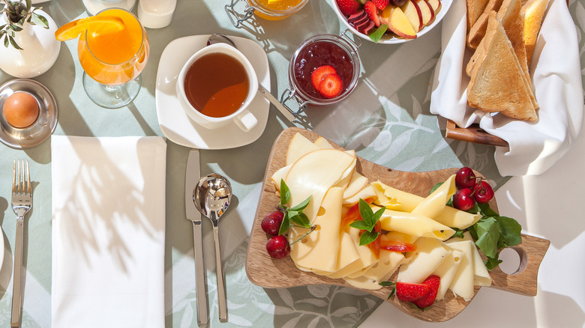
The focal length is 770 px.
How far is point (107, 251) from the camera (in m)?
0.923
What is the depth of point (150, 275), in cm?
92.6
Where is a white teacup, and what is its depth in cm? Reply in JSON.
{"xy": [243, 109], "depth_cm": 89.8}
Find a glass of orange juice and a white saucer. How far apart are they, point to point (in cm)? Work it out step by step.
Glass of orange juice: at (109, 55), depth ~ 87.2 cm
White saucer: at (177, 113), depth ~ 94.4 cm
Offset in the image plane ~ 9.0 cm
Depth offset = 94.4 - 87.2 = 7.2 cm
Straight-line distance = sqrt(offset in the image plane**2 + depth offset**2) = sqrt(9.0**2 + 7.2**2) = 11.5 cm
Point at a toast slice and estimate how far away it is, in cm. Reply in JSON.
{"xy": [499, 77], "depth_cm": 94.4}
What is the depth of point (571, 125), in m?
0.966
